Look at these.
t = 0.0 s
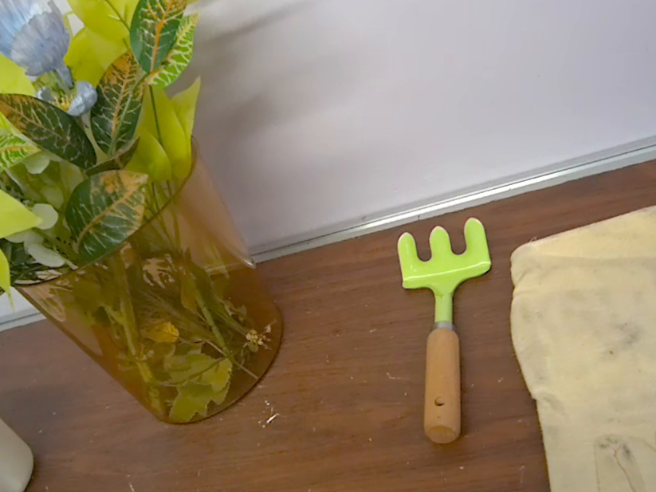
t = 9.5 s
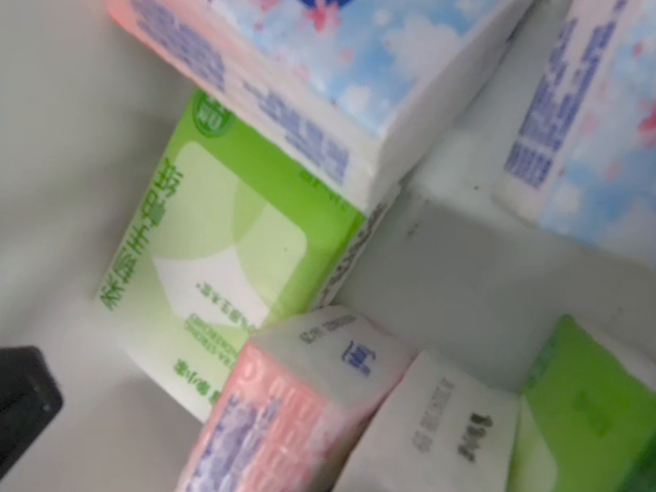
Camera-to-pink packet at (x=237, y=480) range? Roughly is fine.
10 cm from the camera.
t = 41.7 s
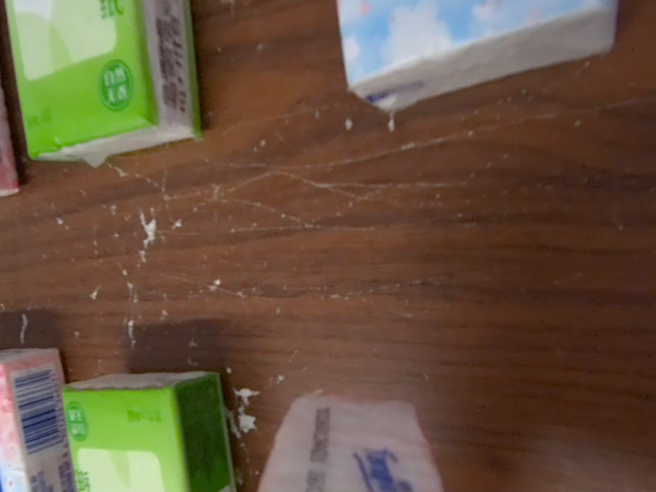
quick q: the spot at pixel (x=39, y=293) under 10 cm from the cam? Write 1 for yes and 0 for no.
0
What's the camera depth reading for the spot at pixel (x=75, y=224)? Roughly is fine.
The depth is 21 cm.
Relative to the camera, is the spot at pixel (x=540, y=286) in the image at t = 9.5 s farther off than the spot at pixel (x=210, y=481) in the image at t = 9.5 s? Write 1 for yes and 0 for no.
1
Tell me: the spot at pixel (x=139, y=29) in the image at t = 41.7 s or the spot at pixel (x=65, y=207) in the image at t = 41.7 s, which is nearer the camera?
The spot at pixel (x=139, y=29) in the image at t = 41.7 s is closer.
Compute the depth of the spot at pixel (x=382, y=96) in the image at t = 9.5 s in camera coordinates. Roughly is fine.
Around 10 cm.
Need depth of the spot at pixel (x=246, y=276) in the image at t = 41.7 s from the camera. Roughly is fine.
I'd estimate 17 cm.
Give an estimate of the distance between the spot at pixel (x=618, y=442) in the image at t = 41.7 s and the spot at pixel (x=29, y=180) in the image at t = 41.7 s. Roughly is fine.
22 cm
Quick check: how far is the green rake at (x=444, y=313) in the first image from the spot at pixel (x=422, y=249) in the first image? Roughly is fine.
Estimated: 10 cm.
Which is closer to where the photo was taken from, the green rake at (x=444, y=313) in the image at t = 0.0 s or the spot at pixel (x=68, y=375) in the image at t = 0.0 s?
The green rake at (x=444, y=313) in the image at t = 0.0 s is in front.
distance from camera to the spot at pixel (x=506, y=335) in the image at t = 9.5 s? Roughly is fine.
The spot at pixel (x=506, y=335) in the image at t = 9.5 s sits about 14 cm away.
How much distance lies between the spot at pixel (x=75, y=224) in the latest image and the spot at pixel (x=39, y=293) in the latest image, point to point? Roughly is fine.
Approximately 4 cm.
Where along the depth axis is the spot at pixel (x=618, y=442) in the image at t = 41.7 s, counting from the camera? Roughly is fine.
The depth is 12 cm.
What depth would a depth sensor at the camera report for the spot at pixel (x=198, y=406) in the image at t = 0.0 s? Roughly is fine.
The depth is 43 cm.
